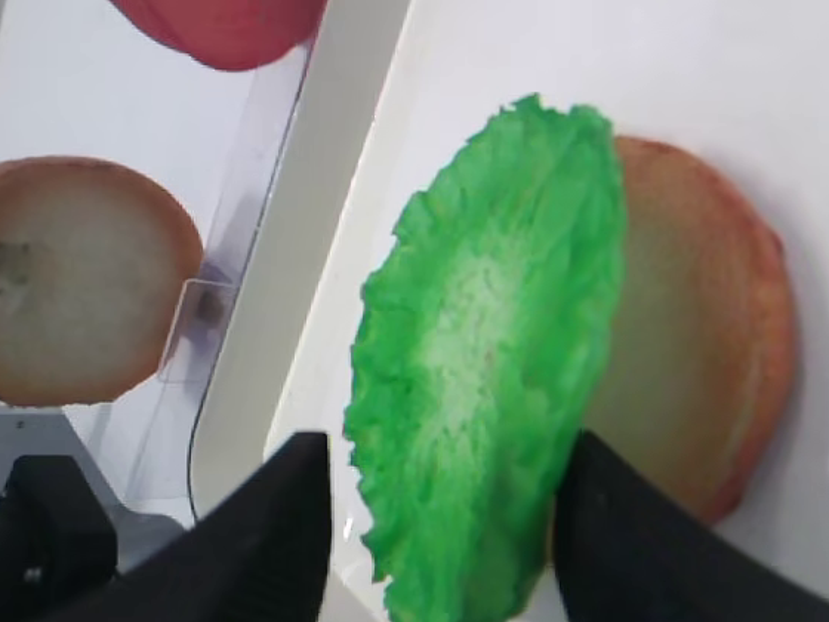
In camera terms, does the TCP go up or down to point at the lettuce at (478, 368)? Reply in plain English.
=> Direction: up.
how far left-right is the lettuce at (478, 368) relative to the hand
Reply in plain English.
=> Close to 0.6 centimeters to the right.
